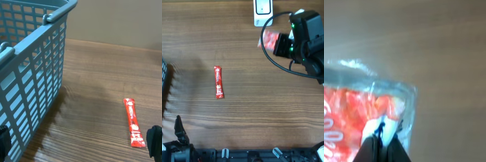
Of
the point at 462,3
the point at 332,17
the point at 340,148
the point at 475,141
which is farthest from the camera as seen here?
the point at 332,17

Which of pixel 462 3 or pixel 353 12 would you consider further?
pixel 353 12

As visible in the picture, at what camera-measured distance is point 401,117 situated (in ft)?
0.319

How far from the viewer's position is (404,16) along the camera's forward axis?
427 mm

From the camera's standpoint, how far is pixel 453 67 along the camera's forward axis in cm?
39.1

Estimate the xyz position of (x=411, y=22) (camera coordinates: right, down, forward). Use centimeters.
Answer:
(1.1, -11.2, 42.3)

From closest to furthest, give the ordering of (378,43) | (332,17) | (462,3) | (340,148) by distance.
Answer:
(340,148) < (462,3) < (378,43) < (332,17)

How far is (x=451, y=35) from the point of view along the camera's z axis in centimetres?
39.9

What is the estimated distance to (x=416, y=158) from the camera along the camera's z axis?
0.387m

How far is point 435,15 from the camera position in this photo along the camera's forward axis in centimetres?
41.1

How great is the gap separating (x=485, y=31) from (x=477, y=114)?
0.454 ft

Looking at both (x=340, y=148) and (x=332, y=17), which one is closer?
(x=340, y=148)

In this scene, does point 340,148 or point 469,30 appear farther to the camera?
point 469,30

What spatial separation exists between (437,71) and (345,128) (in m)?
0.306

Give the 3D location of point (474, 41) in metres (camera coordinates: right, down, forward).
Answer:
(0.117, -0.068, 0.387)

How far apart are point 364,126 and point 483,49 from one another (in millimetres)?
325

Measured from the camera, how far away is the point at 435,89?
0.394 meters

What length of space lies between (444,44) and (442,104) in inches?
4.12

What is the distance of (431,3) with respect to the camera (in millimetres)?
416

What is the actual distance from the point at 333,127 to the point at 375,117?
23mm

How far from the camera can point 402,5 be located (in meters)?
0.432

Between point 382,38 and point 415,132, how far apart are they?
0.610 feet

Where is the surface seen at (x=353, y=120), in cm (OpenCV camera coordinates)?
(-2.4, 1.9, 10.4)
